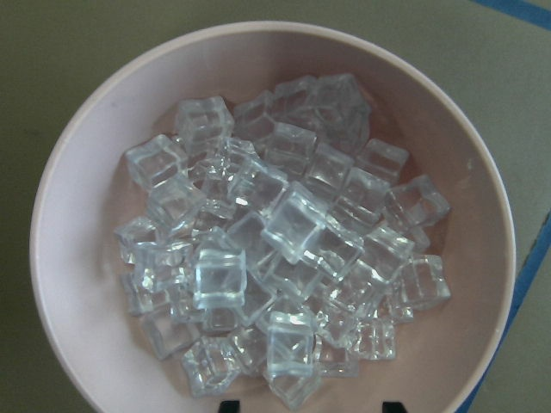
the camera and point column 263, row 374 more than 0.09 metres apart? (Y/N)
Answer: Y
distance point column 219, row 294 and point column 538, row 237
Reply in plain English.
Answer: Just about 0.211 metres.
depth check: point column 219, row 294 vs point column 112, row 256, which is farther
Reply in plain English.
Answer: Point column 112, row 256 is farther.
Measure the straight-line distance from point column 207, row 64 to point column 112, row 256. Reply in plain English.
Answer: It's about 0.116 metres.
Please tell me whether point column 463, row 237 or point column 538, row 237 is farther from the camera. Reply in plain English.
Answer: That's point column 538, row 237.
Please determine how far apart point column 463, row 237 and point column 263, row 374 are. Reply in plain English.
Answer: Around 0.128 metres, point to point.
